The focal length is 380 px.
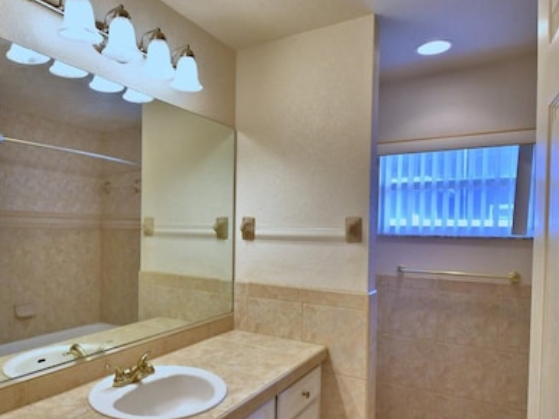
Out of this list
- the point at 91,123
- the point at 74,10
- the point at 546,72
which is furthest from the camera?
the point at 91,123

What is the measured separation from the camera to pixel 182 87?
1.74 metres

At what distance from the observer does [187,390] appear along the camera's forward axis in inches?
55.9

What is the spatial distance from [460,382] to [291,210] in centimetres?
151

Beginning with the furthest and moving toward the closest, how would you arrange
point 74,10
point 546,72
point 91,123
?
point 91,123
point 74,10
point 546,72

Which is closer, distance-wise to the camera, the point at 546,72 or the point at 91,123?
the point at 546,72

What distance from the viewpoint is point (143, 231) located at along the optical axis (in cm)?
171

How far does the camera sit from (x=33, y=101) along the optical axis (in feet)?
4.18

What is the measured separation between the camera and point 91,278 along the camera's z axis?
1.49 metres

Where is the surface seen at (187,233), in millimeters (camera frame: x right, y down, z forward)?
(-496, 130, 1959)

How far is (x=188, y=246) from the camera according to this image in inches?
77.0

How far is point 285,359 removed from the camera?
164cm

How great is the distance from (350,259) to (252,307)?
599 millimetres

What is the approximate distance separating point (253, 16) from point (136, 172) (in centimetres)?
91

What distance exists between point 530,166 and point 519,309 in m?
0.79

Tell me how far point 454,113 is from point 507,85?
0.28 meters

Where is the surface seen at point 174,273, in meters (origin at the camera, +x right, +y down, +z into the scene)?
(-0.54, 0.33, 1.85)

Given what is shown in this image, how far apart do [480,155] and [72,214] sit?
222cm

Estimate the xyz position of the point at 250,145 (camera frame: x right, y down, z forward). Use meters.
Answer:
(-0.17, -0.35, 2.13)

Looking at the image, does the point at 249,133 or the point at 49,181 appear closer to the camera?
the point at 49,181

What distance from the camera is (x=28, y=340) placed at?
1216mm

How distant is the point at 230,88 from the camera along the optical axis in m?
2.14

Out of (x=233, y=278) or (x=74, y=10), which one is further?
(x=233, y=278)
